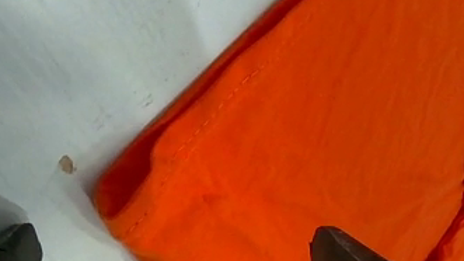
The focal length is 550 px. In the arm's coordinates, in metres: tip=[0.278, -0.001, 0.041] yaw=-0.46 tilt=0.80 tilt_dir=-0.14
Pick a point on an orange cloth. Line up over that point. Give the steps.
Orange cloth: at (363, 112)
Spot straight below the gripper: (135, 210)
Error right in the picture ≈ 0.140 m
Error up in the picture ≈ -0.030 m (measured parallel to the ground, though from here the point appears above the landing spot)
Picture right, in the arm's axes = (cos(yaw), sin(yaw)) = (cos(-0.46), sin(-0.46)) = (0.896, -0.444)
Picture up, in the arm's axes = (-sin(yaw), cos(yaw)) = (0.444, 0.896)
Move = error right × picture right + error up × picture up = 0.140 × (0.896, -0.444) + (-0.030) × (0.444, 0.896) = (0.112, -0.089) m
Goal = tip + move = (0.278, -0.001) + (0.112, -0.089) = (0.390, -0.090) m
Distance to move = √(0.112² + (-0.089)²) = 0.143 m
Lined up before the move (within 0.02 m)? 0.143 ≥ 0.02, so no
